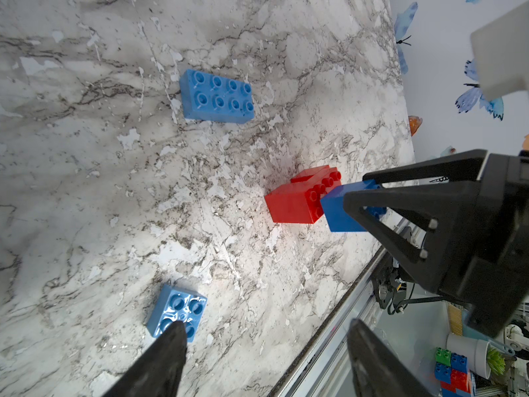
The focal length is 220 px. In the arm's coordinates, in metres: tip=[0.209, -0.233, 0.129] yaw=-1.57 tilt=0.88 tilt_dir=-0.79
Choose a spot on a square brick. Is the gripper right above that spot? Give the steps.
Square brick: pixel (177, 308)
Where the gripper would land: (170, 279)
Gap right in the picture ~ -0.001 m
Gap up in the picture ~ -0.017 m
Picture right, in the arm's axes = (cos(yaw), sin(yaw)) = (cos(-1.57), sin(-1.57)) = (0.001, -1.000)
Picture up, in the arm's axes = (-sin(yaw), cos(yaw)) = (1.000, 0.001)
Move = gap right * picture right + gap up * picture up = -0.001 * (0.001, -1.000) + (-0.017) * (1.000, 0.001) = (-0.017, 0.001) m
Target = tip + move = (0.209, -0.233) + (-0.017, 0.001) = (0.192, -0.232) m
Distance to move = sqrt((-0.017)**2 + 0.001**2) = 0.017 m
Lined up (within 0.02 m)? 0.017 < 0.02, so yes
